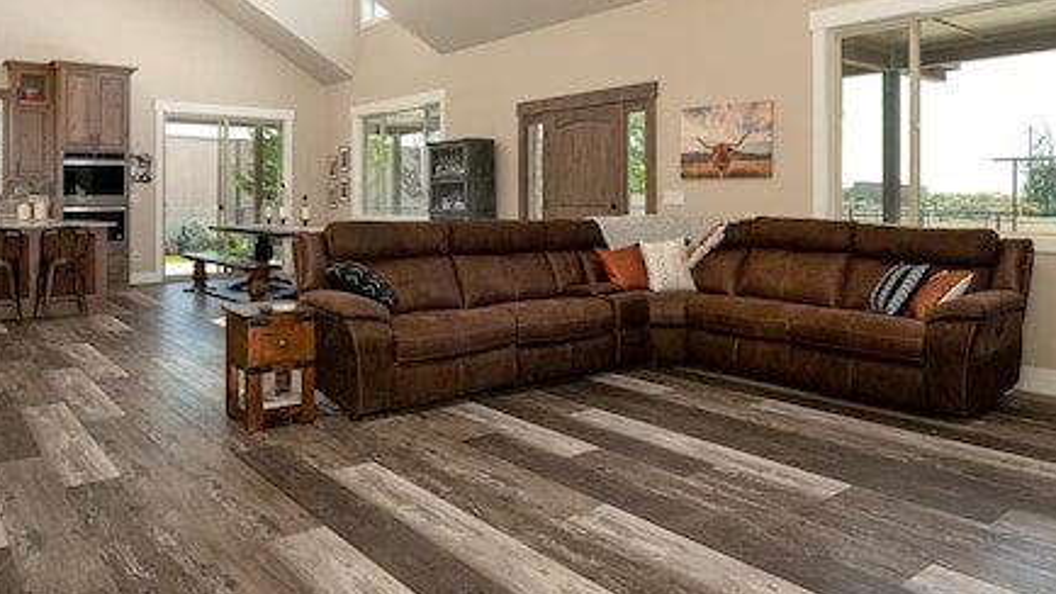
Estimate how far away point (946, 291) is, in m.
4.348
